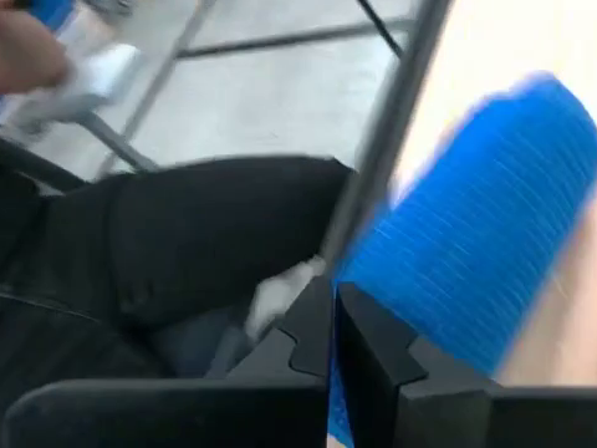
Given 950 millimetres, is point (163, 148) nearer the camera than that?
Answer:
no
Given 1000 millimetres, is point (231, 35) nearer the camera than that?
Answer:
no
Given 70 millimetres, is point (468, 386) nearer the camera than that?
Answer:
yes
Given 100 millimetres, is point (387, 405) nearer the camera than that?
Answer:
yes
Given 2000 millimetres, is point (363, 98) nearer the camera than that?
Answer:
yes
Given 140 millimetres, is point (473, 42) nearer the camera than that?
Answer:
no
